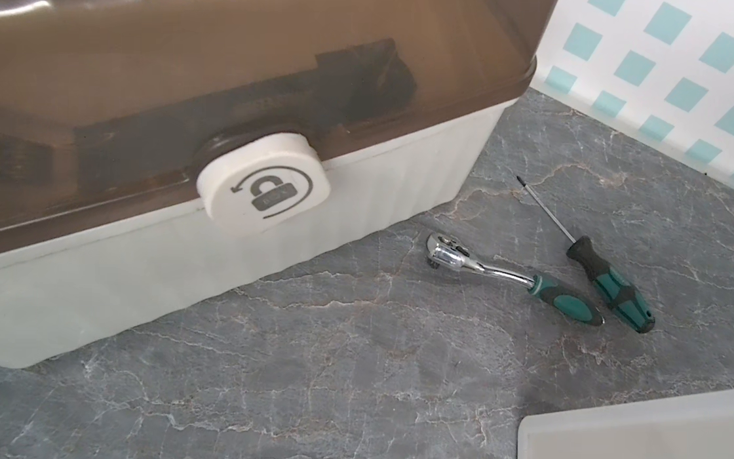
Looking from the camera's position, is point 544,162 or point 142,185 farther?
point 544,162

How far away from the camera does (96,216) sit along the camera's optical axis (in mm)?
185

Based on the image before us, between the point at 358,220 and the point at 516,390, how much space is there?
0.529 feet

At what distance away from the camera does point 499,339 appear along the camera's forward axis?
0.32m

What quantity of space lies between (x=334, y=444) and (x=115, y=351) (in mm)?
144

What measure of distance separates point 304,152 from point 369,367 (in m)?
0.17

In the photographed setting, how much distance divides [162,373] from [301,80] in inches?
8.06

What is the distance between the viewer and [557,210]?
1.238ft

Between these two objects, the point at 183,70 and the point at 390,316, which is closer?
the point at 183,70

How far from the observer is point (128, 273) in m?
0.23

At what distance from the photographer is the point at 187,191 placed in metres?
0.19

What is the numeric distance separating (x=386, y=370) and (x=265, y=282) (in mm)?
102

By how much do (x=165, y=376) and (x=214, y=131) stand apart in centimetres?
17.7

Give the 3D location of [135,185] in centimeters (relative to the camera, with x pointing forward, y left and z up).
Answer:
(18.3, 8.4, 1.5)

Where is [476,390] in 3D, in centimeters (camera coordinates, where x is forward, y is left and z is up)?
(30.0, -7.9, -10.7)

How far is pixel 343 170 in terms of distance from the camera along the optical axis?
0.23 meters

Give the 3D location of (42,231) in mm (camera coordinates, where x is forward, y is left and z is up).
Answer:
(181, 114, -1)

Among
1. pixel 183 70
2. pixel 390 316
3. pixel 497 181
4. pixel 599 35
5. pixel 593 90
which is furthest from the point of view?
pixel 593 90

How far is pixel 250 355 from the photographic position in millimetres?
300

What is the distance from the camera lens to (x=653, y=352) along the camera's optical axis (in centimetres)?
32.4

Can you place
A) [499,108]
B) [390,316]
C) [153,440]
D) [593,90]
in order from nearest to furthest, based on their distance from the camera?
[499,108] → [153,440] → [390,316] → [593,90]

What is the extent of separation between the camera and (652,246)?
0.37 meters
